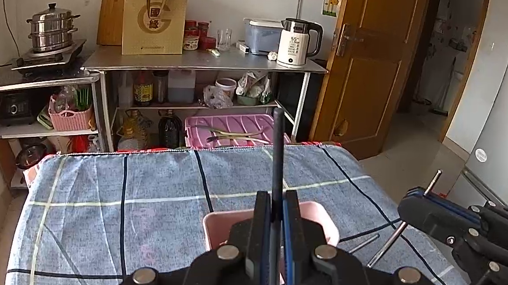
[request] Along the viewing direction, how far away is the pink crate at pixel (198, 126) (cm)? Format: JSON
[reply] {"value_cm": 143.5}
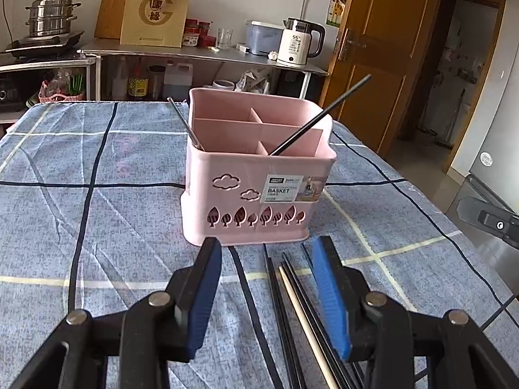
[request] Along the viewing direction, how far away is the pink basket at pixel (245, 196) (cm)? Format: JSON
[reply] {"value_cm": 27.4}
